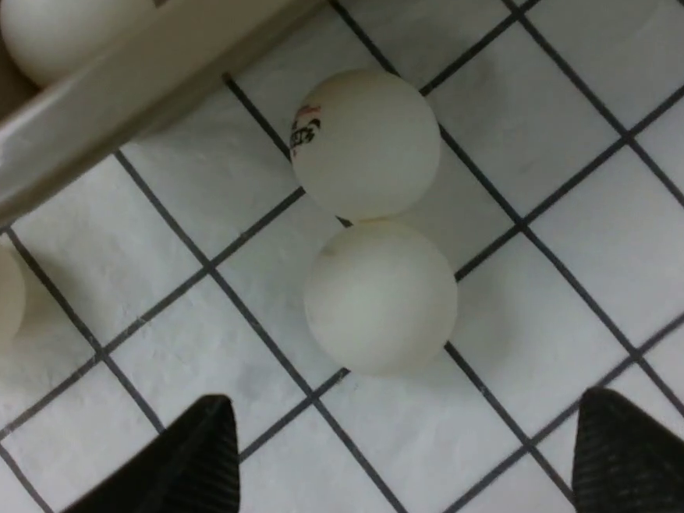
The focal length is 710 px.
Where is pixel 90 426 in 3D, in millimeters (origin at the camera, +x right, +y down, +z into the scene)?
(-73, 49, 210)

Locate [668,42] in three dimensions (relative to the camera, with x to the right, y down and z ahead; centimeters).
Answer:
(9.5, -6.3, 20.3)

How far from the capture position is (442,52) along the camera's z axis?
20.9cm

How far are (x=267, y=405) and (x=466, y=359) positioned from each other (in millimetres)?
59

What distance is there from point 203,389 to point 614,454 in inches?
5.35

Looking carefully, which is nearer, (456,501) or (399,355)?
(399,355)

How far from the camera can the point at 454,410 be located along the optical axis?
201 millimetres

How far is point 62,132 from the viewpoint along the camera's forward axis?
0.12 metres

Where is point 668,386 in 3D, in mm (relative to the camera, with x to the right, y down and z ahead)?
(92, 37, 196)

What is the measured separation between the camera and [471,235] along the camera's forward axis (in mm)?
204

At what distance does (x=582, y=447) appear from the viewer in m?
0.11

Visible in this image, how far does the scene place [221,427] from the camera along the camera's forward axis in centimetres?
10.9

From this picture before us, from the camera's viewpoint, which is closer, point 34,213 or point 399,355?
point 399,355

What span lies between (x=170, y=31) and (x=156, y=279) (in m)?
0.10

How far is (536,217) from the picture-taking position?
0.20 m

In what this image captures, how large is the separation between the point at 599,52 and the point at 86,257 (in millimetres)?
162

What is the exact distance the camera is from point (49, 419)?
21.1cm

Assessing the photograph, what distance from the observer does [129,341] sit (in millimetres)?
210

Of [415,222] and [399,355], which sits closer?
[399,355]

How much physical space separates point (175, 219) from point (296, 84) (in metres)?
0.05

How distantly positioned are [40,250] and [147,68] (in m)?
0.11
